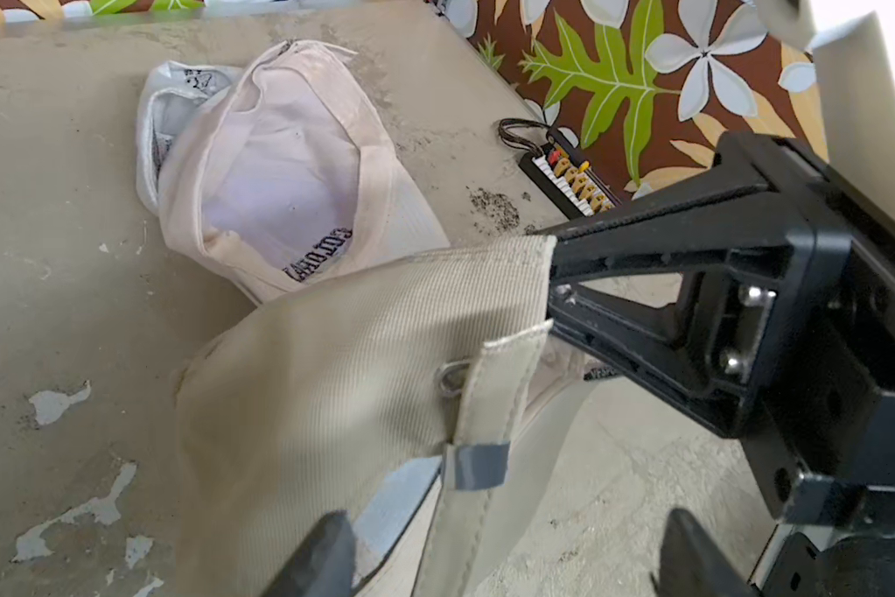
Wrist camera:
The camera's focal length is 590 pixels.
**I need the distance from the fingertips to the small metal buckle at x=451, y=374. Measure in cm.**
6.2 cm away.

